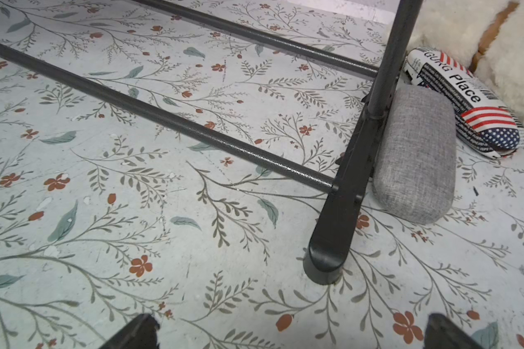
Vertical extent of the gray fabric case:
3.9 centimeters
